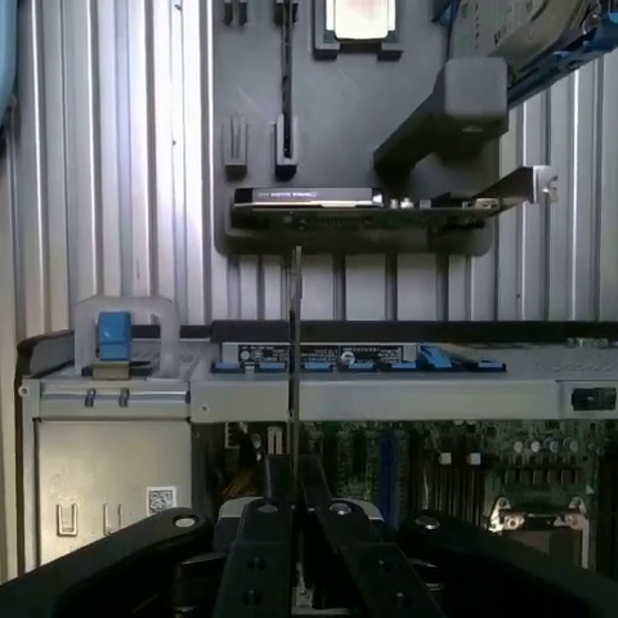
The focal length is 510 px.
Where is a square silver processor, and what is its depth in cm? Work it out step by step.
Position in the image: (355, 19)
Edge pixels: (326, 20), (395, 20)
Size in the image = 395 - 326 = 69 px
True size: about 4.9 cm
Depth = focal length * true size / size in the image = 510 * 4.9 / 69 = 36.2 cm
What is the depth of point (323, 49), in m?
0.35
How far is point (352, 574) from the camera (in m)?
0.08
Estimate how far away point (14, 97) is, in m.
0.35
